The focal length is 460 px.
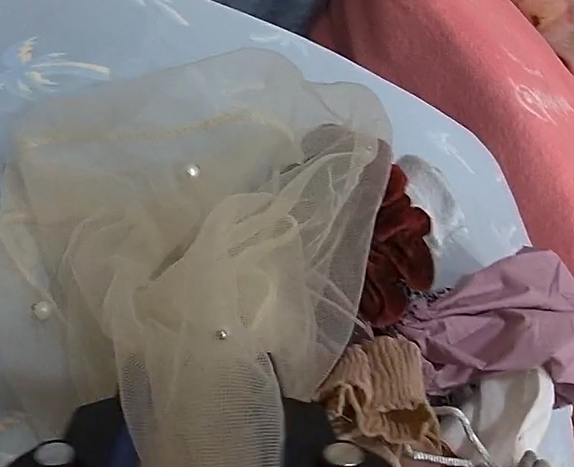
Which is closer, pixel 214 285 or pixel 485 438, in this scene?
pixel 214 285

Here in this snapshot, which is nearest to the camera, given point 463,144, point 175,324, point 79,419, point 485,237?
point 79,419

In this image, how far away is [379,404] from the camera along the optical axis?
0.126 metres

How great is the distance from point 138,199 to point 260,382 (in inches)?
3.94

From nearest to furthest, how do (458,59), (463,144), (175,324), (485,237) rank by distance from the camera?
(175,324)
(485,237)
(463,144)
(458,59)

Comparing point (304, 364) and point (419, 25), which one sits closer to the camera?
point (304, 364)

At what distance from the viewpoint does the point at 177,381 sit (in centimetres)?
9.5

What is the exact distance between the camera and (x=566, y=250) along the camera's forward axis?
0.434 meters

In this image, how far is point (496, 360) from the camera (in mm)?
181

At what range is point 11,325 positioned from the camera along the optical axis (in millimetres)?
128

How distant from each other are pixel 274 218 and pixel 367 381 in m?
0.055

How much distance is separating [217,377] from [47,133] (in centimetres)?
13.2

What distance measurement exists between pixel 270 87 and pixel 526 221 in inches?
13.67

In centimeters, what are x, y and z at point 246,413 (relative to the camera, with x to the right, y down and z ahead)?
(-0.8, 3.8, 9.2)

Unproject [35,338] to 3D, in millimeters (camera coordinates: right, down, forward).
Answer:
(-80, 34, 130)

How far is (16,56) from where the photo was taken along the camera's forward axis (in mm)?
179

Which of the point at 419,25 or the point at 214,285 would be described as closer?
the point at 214,285

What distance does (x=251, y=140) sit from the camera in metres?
0.221

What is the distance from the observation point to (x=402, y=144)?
0.318 m

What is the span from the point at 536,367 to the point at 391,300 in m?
0.082

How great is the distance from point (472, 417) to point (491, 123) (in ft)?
1.236

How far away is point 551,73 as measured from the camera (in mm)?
686

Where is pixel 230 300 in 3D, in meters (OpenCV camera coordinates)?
(-0.014, 0.016, 0.111)
